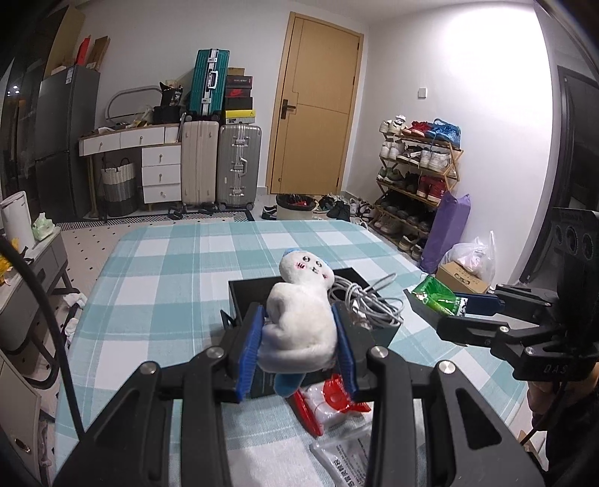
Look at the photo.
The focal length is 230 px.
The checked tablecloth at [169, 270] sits 372 mm from the camera.
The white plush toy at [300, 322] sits 97 mm from the camera.
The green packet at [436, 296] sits 143 mm from the camera.
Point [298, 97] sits 2034 mm from the camera.
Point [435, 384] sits 61 mm from the camera.
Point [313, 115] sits 2187 mm from the camera.
